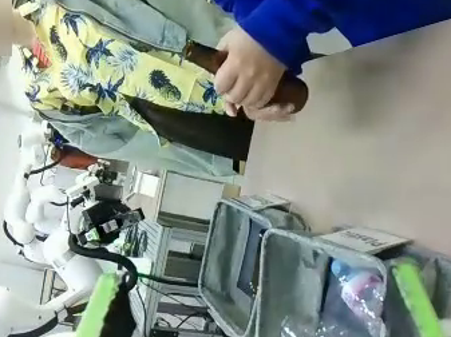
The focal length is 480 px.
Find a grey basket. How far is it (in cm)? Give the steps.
Position in the image: (225, 293)
Endpoints: (216, 321), (268, 200)
Size in pixels = sqrt((268 - 216)^2 + (321 - 200)^2) = 132 px
Real size: about 25.8 cm
Depth = focal length * real size / size in pixels = 480 * 25.8 / 132 = 93.8 cm
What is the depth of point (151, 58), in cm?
112.0
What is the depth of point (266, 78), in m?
0.613
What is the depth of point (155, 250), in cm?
234.3
